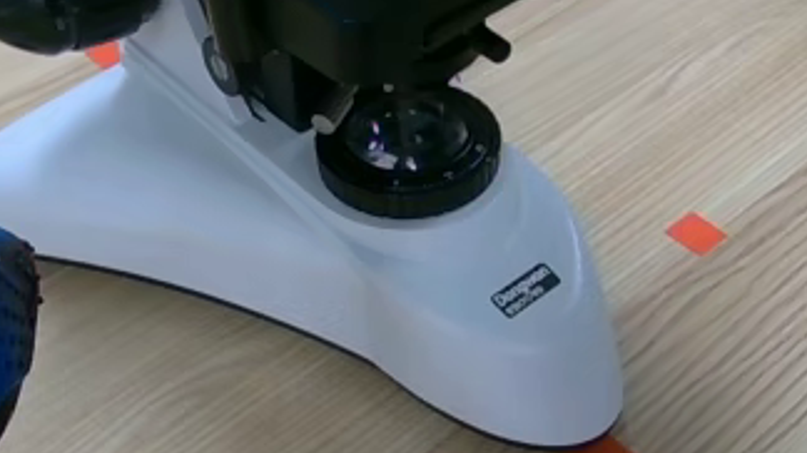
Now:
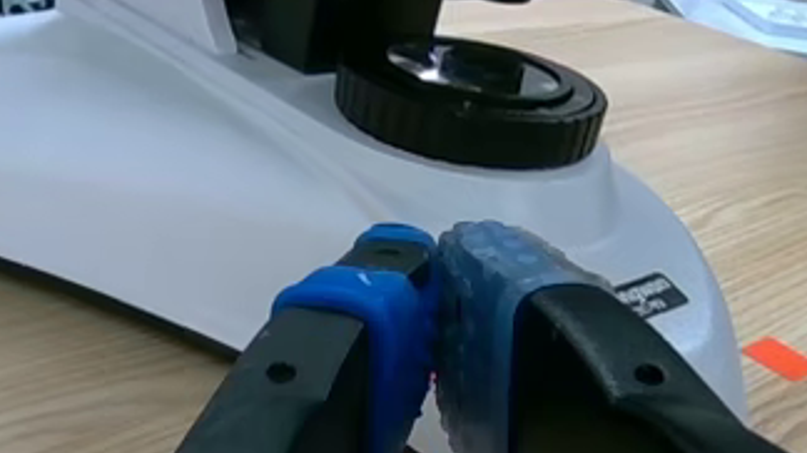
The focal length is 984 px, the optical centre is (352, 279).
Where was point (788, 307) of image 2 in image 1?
[717, 174]
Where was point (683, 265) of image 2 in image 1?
[563, 248]
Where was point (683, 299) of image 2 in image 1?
[557, 281]
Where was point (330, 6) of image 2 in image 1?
[304, 94]
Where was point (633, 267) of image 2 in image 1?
[524, 263]
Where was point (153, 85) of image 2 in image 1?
[201, 153]
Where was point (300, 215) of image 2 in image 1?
[307, 257]
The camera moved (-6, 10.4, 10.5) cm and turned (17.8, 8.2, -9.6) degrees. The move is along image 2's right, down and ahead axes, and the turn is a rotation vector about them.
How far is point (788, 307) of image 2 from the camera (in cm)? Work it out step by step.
In image 1: (717, 174)
Lens distortion: small
Without the rotation = (717, 174) rotated by (-17.8, -8.2, 9.6) degrees = (557, 530)
Shift in x = 557 - 788 = -231 px
Pixels from centre = 557 - 352 = 205 px
Depth = (focal length · move right - pixels from centre · move ahead) / shift = (984 · (-6) - 205 · 10.5) / (-231) = (-5904 - 2152.5) / (-231) = -8056.5 / (-231) = 34.9 cm
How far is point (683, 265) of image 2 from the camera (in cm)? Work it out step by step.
In image 1: (563, 248)
Lens distortion: small
Without the rotation = (563, 248) rotated by (-17.8, -8.2, 9.6) degrees = (401, 583)
Shift in y = 583 - 265 = 318 px
Pixels from centre = 583 - 279 = 304 px
Depth = (focal length · move down - pixels from centre · move ahead) / shift = (984 · 10.4 - 304 · 10.5) / 318 = (10233.6 - 3192) / 318 = 7041.6 / 318 = 22.1 cm
